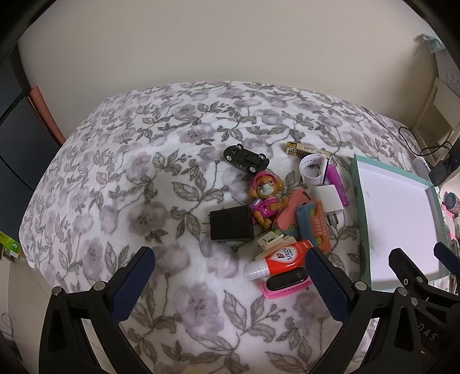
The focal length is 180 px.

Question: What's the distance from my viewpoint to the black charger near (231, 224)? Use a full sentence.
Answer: The distance between the camera and the black charger near (231, 224) comes out to 21.2 cm.

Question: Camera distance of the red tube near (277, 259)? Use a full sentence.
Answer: The estimated depth of the red tube near (277, 259) from the camera is 16.8 cm.

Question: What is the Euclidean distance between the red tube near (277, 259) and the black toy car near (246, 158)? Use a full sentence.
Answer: From the red tube near (277, 259) to the black toy car near (246, 158) it is 16.1 cm.

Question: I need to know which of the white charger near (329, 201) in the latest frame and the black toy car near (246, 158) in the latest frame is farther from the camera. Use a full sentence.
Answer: For the white charger near (329, 201) in the latest frame versus the black toy car near (246, 158) in the latest frame, the deeper object is the black toy car.

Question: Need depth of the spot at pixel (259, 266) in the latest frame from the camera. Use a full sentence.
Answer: Looking through the camera, the spot at pixel (259, 266) in the latest frame is about 16.8 cm away.

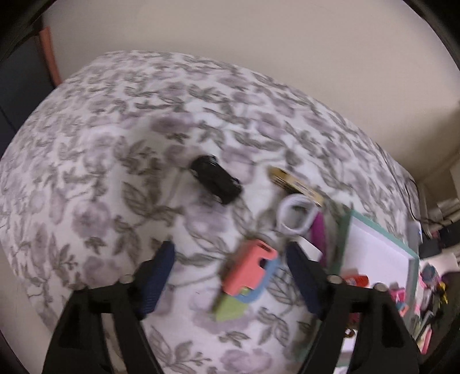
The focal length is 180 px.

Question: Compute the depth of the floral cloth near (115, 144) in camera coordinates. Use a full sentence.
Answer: The camera is separated from the floral cloth near (115, 144) by 23.5 cm.

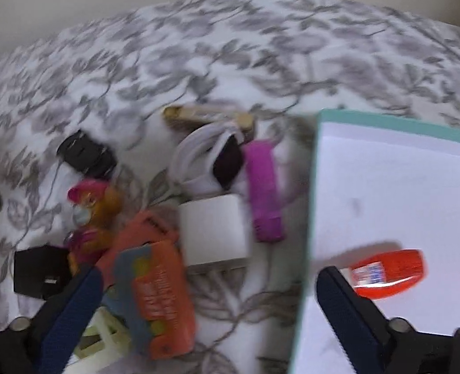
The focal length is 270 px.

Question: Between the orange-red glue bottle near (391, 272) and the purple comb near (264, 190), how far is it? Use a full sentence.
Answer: The vector from the purple comb near (264, 190) to the orange-red glue bottle near (391, 272) has a length of 10.4 cm.

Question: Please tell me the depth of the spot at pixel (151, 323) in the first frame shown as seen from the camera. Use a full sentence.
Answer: Measured from the camera, the spot at pixel (151, 323) in the first frame shown is 17.5 cm away.

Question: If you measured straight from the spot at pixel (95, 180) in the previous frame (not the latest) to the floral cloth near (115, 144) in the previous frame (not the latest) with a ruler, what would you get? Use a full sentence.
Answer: The real-world distance between the spot at pixel (95, 180) in the previous frame (not the latest) and the floral cloth near (115, 144) in the previous frame (not the latest) is approximately 6.9 cm.

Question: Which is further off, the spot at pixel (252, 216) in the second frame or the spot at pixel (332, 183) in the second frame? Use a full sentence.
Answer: Seen from the camera, of the spot at pixel (252, 216) in the second frame and the spot at pixel (332, 183) in the second frame the further one is the spot at pixel (332, 183) in the second frame.

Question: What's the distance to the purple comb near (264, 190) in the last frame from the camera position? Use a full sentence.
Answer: The camera sees the purple comb near (264, 190) in the last frame at a depth of 19.4 cm.

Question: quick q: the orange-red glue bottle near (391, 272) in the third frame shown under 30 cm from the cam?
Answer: yes

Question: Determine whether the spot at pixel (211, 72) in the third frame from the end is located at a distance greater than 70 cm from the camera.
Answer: no

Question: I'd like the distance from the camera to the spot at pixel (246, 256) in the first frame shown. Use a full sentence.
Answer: The image puts the spot at pixel (246, 256) in the first frame shown at a depth of 22.0 cm.

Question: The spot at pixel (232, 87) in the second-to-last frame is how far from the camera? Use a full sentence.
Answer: The range from the camera to the spot at pixel (232, 87) in the second-to-last frame is 33.0 cm.

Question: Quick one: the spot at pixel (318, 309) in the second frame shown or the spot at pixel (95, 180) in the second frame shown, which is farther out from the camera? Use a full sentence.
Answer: Comparing how far the spot at pixel (95, 180) in the second frame shown and the spot at pixel (318, 309) in the second frame shown are from the camera, the farther is the spot at pixel (95, 180) in the second frame shown.

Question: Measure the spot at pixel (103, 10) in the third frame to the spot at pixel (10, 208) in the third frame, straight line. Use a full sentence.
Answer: The direct distance between the spot at pixel (103, 10) in the third frame and the spot at pixel (10, 208) in the third frame works out to 44.2 cm.

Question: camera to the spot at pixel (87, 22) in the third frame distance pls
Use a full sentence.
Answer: The spot at pixel (87, 22) in the third frame is at a depth of 44.4 cm.

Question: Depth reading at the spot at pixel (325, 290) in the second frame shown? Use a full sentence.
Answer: The distance from the camera to the spot at pixel (325, 290) in the second frame shown is 6.8 cm.

